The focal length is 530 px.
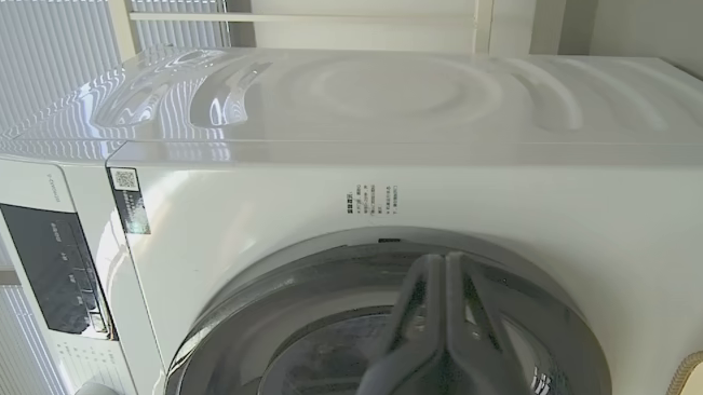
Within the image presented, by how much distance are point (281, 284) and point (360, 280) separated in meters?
0.06

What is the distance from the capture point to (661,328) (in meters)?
0.47

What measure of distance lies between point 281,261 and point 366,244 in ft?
0.23

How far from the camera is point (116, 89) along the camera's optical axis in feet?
1.93

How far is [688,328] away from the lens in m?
0.47

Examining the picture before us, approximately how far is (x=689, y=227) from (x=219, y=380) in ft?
1.41

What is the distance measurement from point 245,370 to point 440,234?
0.21 metres

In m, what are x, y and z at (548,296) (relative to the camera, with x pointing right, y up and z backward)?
(0.162, -0.082, -0.421)

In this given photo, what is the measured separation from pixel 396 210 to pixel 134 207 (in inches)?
8.19

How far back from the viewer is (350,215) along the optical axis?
1.429 ft

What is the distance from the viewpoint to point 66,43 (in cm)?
130.8

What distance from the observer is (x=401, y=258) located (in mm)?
414

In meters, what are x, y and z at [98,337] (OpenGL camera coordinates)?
(-0.228, -0.127, -0.519)

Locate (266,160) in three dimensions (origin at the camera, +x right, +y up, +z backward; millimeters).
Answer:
(-65, 30, -432)

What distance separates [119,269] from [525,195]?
1.140ft

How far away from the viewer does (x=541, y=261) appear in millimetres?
446

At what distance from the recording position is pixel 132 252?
468 millimetres

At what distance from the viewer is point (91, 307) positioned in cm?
50.3
